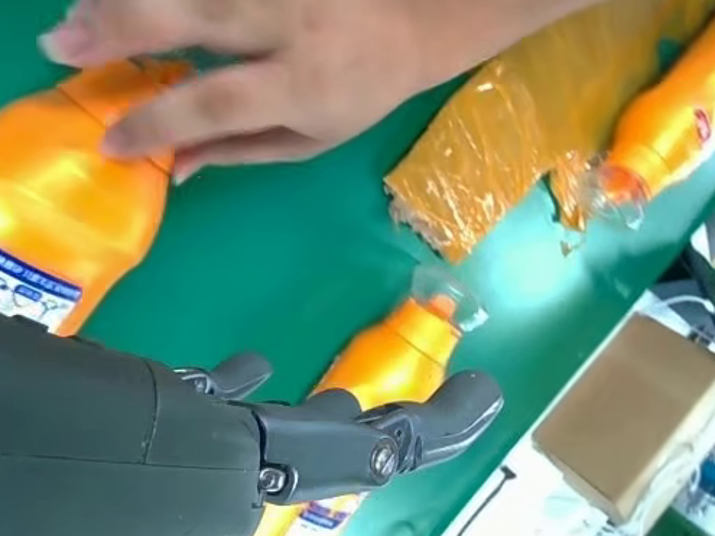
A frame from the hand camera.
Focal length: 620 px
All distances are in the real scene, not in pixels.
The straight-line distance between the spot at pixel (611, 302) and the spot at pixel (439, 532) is 30.8 centimetres.
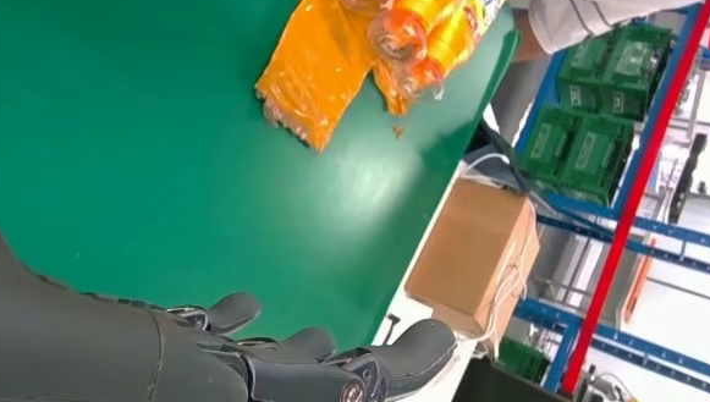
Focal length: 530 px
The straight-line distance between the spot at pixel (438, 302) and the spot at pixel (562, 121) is 194.0 centimetres.
